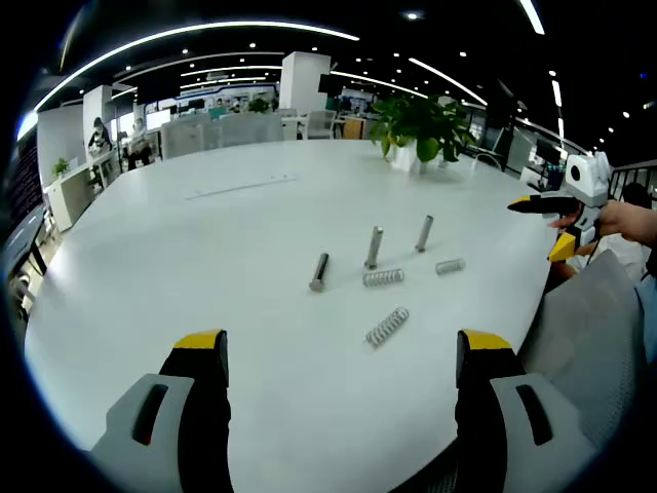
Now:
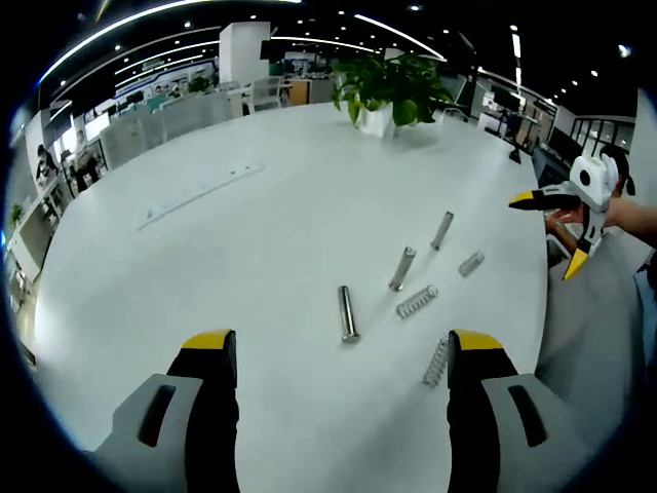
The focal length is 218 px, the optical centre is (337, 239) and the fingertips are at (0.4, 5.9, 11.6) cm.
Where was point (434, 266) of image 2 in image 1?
[412, 261]
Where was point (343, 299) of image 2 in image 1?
[322, 261]
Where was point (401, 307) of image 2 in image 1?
[367, 278]
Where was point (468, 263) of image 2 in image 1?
[446, 264]
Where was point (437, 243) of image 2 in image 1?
[421, 246]
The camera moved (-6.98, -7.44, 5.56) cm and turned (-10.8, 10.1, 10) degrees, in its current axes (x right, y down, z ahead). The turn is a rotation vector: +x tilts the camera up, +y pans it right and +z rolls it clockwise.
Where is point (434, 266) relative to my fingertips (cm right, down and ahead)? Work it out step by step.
Match in image 1: (412, 261)
Lens distortion: small
Without the rotation = (412, 261) rotated by (10.8, -10.1, -10) degrees = (370, 210)
Disparity in x = 370 − 434 = -64 px
Pixels from centre = 370 − 337 = 33 px
Depth = (focal length × move right − pixels from centre × move ahead) ÷ disparity = (218 × (-6.98) − 33 × 5.56) ÷ (-64) = (-1521.64 − 183.48) ÷ (-64) = -1705.12 ÷ (-64) = 26.6 cm
Right of the camera ≈ 12.9 cm
Down from the camera ≈ 3.6 cm
Offset = (right, down, depth) − fingertips = (12.9, 3.6, 26.6) − (0.4, 5.9, 11.6) = (12.5, -2.3, 15.0) cm
If I closed now, would that point be between the fingertips? no
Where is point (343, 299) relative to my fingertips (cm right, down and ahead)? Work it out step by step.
Match in image 1: (322, 261)
Lens distortion: small
Without the rotation = (322, 261) rotated by (10.8, -10.1, -10) degrees = (283, 226)
Disparity in y = 226 − 299 = -73 px
Pixels from centre = 226 − 239 = -13 px
Depth = (focal length × move down − pixels from centre × move ahead) ÷ disparity = (218 × (-7.44) − (-13) × 5.56) ÷ (-73) = (-1621.92 − (-72.28)) ÷ (-73) = -1549.64 ÷ (-73) = 21.2 cm
Right of the camera ≈ 0.6 cm
Down from the camera ≈ 6.0 cm
Offset = (right, down, depth) − fingertips = (0.6, 6.0, 21.2) − (0.4, 5.9, 11.6) = (0.2, 0.1, 9.6) cm
If I closed now, would that point be between the fingertips? no
